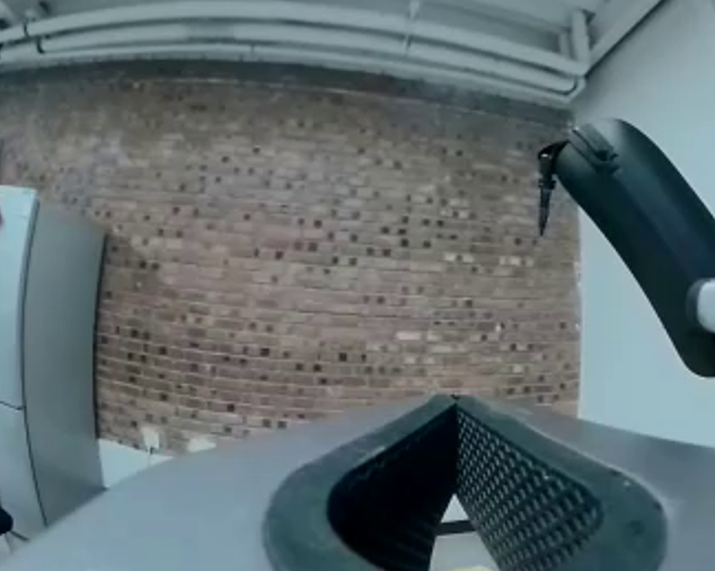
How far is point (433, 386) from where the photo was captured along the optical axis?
1.656m

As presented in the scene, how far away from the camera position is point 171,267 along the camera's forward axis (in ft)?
5.542

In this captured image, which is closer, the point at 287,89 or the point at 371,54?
the point at 371,54

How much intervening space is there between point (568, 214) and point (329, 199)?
1.373m

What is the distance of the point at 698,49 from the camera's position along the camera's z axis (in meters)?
0.672

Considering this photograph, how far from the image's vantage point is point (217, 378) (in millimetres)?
1673

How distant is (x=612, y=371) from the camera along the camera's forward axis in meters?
1.359

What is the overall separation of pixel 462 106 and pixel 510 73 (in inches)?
13.98

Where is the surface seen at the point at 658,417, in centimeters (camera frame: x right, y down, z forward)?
(122.3, 63.3, 102.9)

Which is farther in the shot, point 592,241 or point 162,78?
point 162,78

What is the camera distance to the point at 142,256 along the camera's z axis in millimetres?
1692

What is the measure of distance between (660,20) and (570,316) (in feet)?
5.483

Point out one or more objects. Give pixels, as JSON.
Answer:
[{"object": "held case", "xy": [658, 223]}]

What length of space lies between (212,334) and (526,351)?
1608mm

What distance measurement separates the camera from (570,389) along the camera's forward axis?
164.1 cm

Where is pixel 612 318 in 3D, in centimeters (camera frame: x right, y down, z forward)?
(126.4, 21.2, 137.8)

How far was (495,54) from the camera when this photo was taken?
4.392 feet
